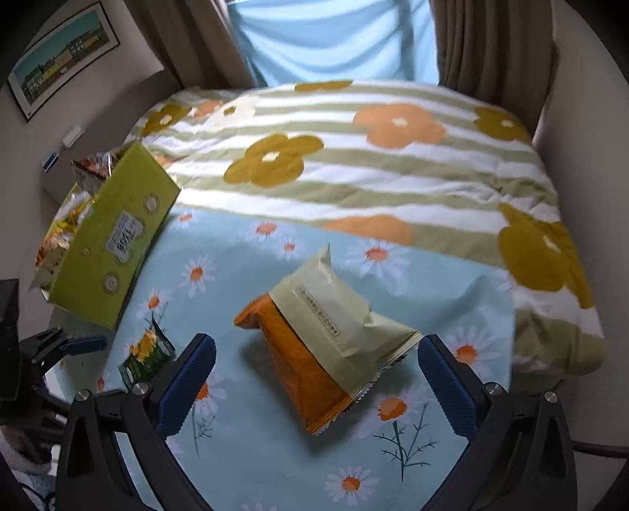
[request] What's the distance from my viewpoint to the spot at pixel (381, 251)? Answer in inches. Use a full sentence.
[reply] The distance from the camera to the spot at pixel (381, 251) is 9.2 in.
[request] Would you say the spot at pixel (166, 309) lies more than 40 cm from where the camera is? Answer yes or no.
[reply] no
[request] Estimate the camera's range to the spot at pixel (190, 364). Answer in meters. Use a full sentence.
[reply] The distance between the lens and the spot at pixel (190, 364) is 0.082 m.
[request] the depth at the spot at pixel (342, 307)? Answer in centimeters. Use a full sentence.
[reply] The spot at pixel (342, 307) lies at roughly 15.7 cm from the camera.
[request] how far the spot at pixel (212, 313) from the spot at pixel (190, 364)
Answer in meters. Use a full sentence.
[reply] The real-world distance between the spot at pixel (212, 313) and the spot at pixel (190, 364) is approximately 0.158 m.
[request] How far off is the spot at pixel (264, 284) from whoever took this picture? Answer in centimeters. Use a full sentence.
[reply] The camera is separated from the spot at pixel (264, 284) by 23.4 cm.
